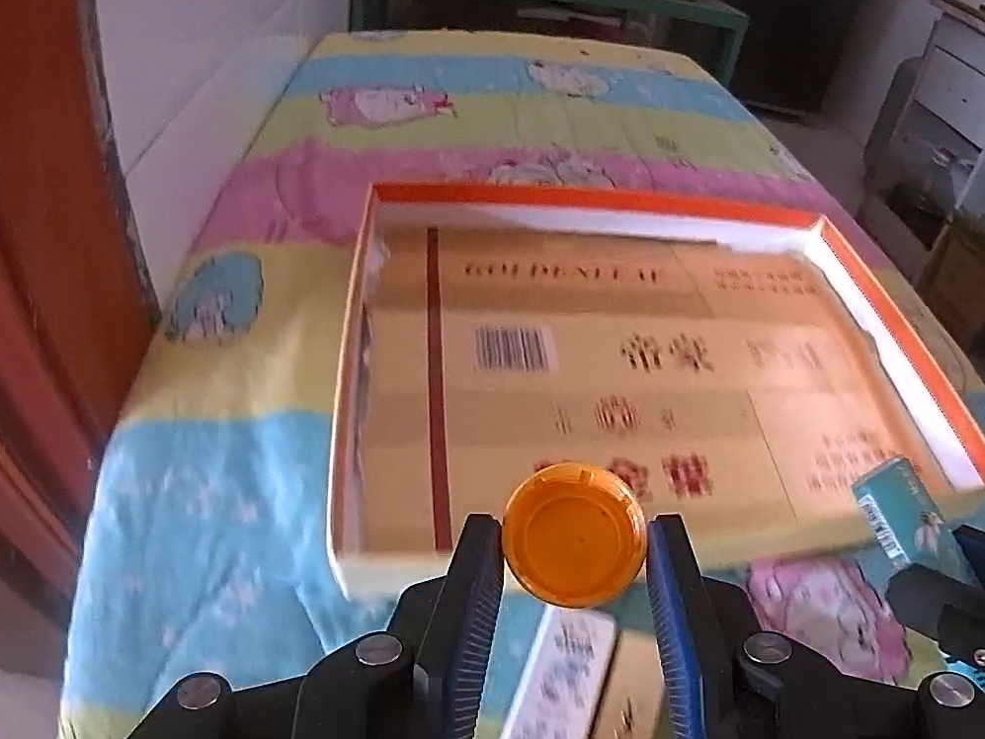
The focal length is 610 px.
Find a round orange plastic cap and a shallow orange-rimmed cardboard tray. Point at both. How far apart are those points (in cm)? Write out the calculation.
Round orange plastic cap: at (576, 536), depth: about 12.4 cm
Shallow orange-rimmed cardboard tray: at (905, 330), depth: about 32.0 cm
Difference across the image: about 20.0 cm
Depth difference = 32.0 - 12.4 = 19.6 cm
Straight-line distance = sqrt(difference across the image^2 + depth difference^2) = sqrt(20.0^2 + 19.6^2) = 28.0 cm
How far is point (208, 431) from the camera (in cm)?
22.5
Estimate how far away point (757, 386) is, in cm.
29.8
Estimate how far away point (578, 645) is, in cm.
18.7
